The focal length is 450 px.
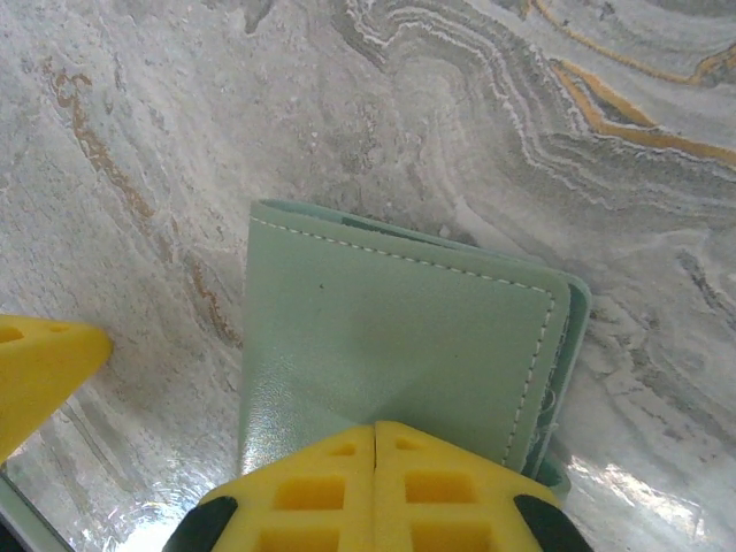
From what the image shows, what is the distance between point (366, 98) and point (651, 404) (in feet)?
0.290

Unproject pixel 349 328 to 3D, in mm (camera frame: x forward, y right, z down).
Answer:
(97, -4, 11)

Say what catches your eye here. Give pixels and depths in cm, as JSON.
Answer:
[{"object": "card holder", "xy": [392, 332], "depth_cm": 9.3}, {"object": "table", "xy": [173, 115], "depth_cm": 13.3}]

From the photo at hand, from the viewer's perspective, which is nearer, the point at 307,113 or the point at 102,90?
the point at 307,113

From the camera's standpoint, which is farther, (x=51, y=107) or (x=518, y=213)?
(x=51, y=107)

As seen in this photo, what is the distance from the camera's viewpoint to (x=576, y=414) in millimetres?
95

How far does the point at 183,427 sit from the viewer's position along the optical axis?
0.160m

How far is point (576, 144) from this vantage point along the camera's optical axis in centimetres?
8.5

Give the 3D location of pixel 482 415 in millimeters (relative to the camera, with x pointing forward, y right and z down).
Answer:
(88, 22, 27)

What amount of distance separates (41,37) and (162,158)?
70mm

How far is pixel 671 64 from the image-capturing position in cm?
7.6

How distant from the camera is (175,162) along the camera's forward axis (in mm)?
136

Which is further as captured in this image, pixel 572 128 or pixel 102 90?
pixel 102 90

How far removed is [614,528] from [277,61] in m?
0.133

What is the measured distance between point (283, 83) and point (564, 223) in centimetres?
7.5

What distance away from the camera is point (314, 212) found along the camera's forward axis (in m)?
0.112

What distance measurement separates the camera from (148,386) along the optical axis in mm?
165

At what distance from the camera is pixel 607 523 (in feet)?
0.315
